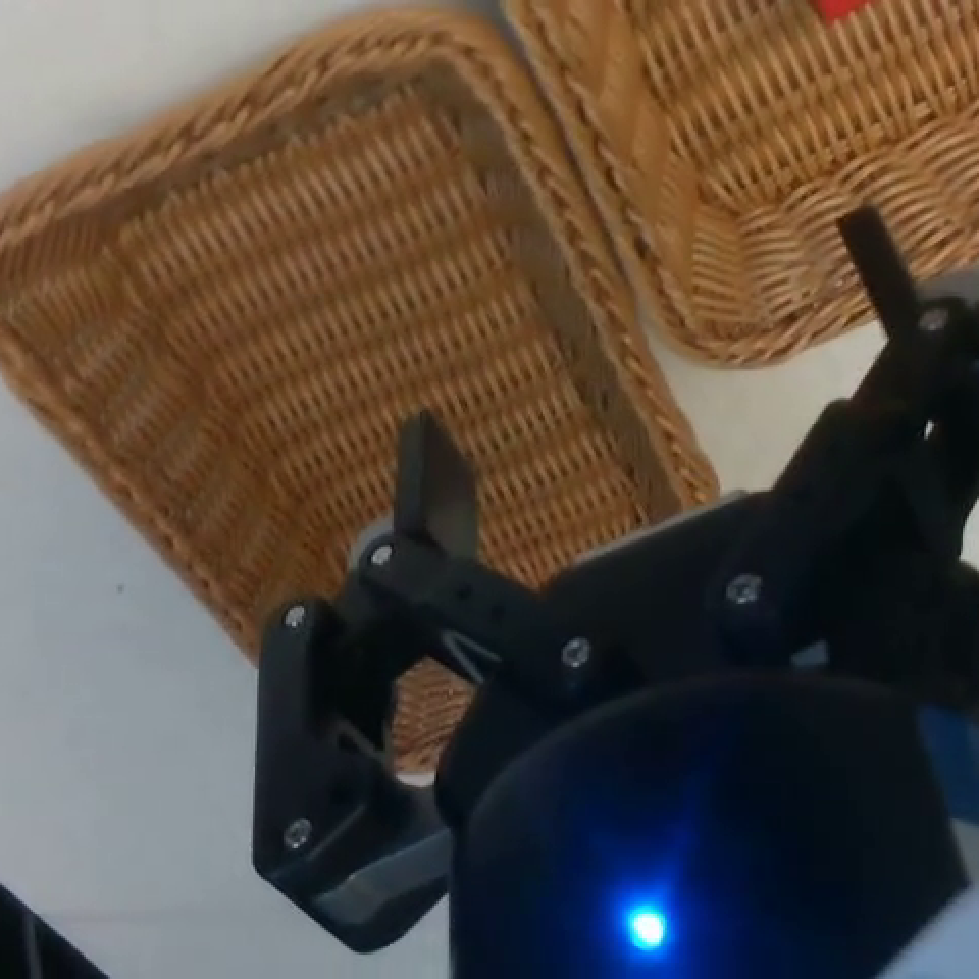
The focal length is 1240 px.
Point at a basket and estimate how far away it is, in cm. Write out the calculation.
Location: (349, 243)
Edge pixels: (93, 474), (597, 224)
Size in the image = √((597 - 93)² + (474 - 224)²) = 563 px
Physical size ≈ 19.7 cm
Distance from the camera = focal length × physical size / size in the image = 1240 × 19.7 / 563 = 43.4 cm
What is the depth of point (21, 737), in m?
0.619
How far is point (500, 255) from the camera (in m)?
0.453
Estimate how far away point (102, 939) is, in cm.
72.7
